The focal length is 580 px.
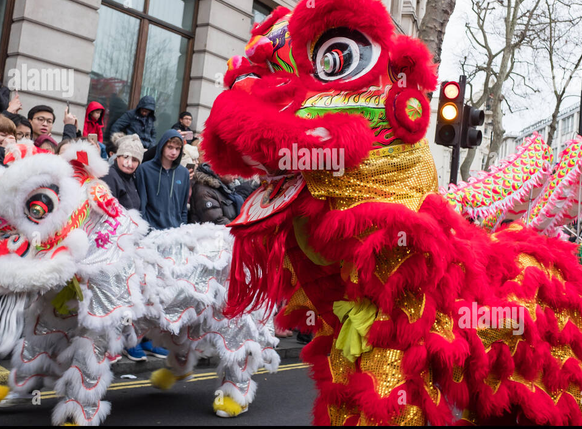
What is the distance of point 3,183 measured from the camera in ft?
10.4

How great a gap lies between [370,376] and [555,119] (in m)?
26.1

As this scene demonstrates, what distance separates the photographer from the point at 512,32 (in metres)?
23.3

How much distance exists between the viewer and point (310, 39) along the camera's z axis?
2.04 m

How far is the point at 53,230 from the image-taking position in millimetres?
3227

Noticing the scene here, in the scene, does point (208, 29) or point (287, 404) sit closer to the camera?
point (287, 404)

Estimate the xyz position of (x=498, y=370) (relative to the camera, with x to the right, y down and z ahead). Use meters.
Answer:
(0.79, 0.59, 2.20)

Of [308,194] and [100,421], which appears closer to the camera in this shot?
[308,194]

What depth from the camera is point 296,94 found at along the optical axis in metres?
2.03

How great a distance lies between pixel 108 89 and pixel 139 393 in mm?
6167

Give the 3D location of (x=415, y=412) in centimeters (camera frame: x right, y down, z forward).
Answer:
(40, 63, 185)

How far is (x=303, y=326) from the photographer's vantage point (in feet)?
7.60

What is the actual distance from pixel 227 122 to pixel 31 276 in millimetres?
1811

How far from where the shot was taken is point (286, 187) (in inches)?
82.3

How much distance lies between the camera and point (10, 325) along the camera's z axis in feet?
10.5

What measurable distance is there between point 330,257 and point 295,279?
28 cm

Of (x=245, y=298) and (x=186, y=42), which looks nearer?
(x=245, y=298)

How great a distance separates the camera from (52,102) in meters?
8.47

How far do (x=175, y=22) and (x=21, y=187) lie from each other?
28.0 feet

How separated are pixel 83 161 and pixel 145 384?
9.18 ft

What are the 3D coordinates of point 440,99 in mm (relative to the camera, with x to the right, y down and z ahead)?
(1945, -1485, 7376)

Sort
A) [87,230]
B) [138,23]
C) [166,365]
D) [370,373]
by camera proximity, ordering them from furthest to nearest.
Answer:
[138,23]
[166,365]
[87,230]
[370,373]

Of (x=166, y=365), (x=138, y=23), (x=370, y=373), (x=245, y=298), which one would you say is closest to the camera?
(x=370, y=373)
